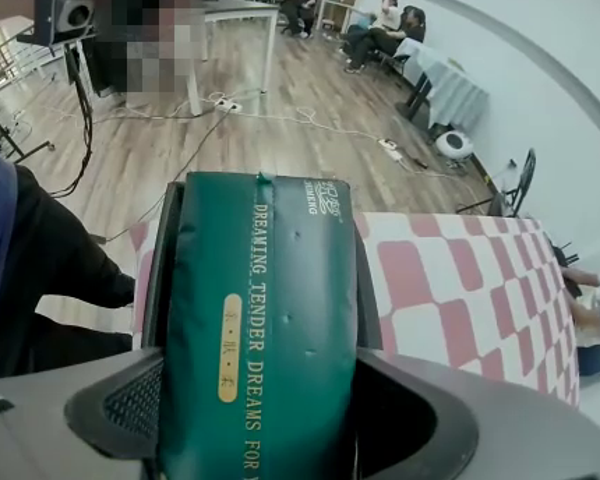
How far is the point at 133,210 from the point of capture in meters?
0.94

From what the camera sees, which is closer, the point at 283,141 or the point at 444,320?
the point at 444,320

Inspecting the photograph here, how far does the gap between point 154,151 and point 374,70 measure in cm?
322.3

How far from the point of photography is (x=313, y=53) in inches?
96.48

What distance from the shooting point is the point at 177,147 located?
1.19 metres

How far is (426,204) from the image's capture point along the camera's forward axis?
1523mm

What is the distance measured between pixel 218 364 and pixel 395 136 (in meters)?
2.27

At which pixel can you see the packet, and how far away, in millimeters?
[257,352], 66 millimeters

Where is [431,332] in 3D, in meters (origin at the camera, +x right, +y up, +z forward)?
(0.164, -0.110, 0.231)

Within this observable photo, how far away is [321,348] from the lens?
7.1 centimetres

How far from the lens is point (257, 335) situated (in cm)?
6.7

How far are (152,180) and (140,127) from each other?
61.4cm

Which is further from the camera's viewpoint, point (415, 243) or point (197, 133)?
point (197, 133)

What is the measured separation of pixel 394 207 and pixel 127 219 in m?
1.66

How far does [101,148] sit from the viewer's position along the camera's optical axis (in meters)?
1.04

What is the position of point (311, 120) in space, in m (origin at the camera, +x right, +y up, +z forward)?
(0.123, 0.983, 1.627)

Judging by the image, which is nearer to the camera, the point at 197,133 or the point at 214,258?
the point at 214,258

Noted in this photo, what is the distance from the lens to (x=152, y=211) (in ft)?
3.17
